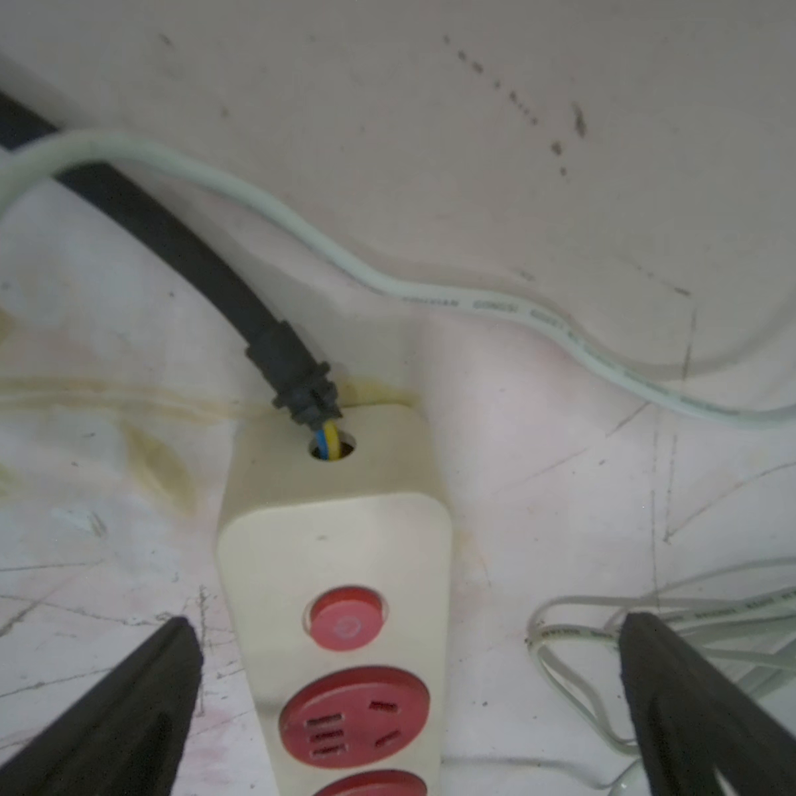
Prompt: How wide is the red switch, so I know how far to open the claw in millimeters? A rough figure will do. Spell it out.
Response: Sixteen millimetres

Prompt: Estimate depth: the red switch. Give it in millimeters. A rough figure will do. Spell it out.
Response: Ninety-nine millimetres

